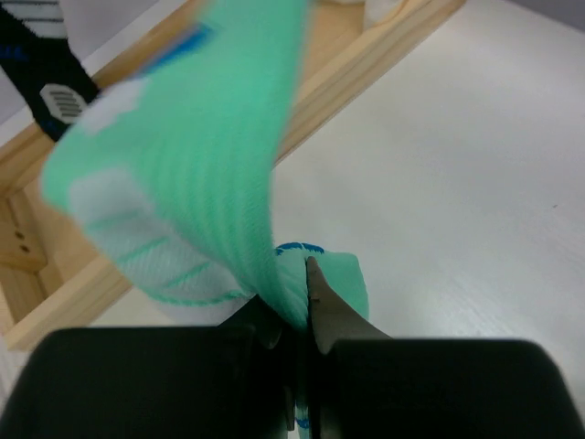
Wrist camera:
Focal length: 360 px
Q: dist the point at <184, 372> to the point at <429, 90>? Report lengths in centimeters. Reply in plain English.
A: The 3D distance between the point at <184, 372> and the point at <429, 90> comes to 38.8 cm.
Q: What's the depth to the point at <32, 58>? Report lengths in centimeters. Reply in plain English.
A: In this image, the depth of the point at <32, 58> is roughly 31.5 cm.
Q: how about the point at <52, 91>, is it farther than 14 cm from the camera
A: Yes
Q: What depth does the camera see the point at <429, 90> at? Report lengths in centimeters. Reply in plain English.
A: Seen from the camera, the point at <429, 90> lies at a depth of 36.1 cm.
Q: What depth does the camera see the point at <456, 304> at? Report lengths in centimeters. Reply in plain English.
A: From the viewpoint of this photo, the point at <456, 304> is 27.9 cm away.
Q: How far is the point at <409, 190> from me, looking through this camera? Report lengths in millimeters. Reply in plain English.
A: The z-distance from the camera to the point at <409, 190> is 325 mm.
